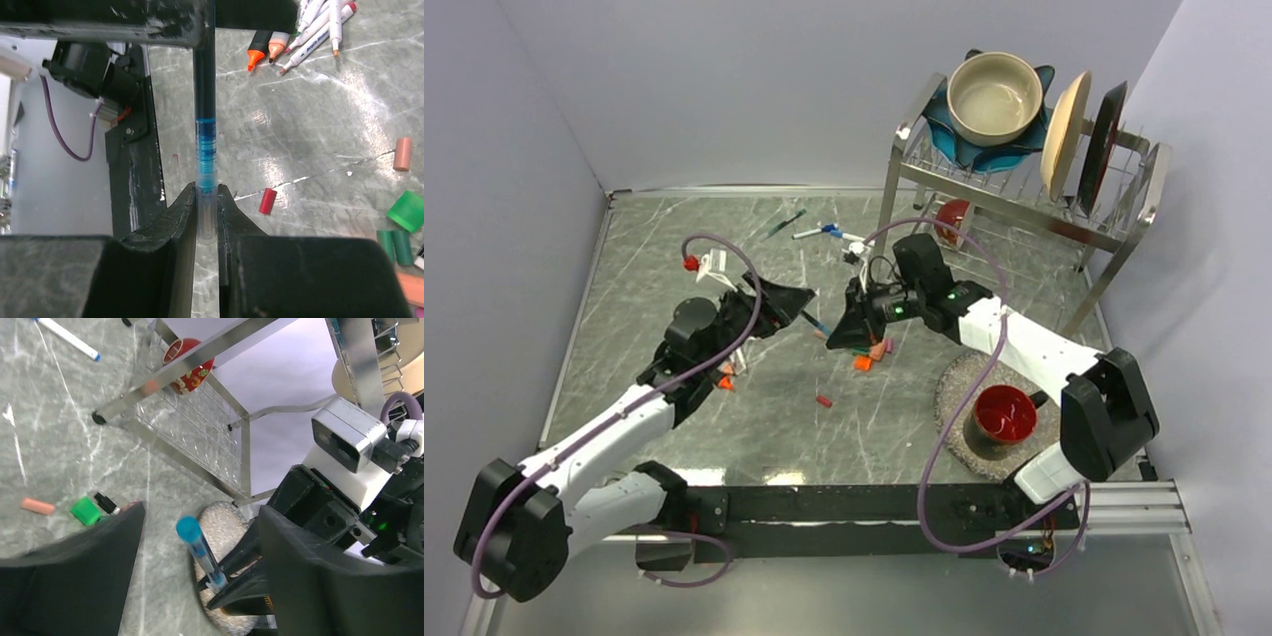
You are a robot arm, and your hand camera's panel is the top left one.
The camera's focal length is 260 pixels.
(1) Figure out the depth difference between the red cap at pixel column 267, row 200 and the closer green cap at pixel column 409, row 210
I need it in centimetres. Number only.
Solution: 7.7
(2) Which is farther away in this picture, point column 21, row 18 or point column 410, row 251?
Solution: point column 410, row 251
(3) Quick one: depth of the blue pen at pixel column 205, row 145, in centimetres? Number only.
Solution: 12.2
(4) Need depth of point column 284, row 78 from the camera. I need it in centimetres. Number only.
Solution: 34.1
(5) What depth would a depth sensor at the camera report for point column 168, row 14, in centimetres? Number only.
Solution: 7.3
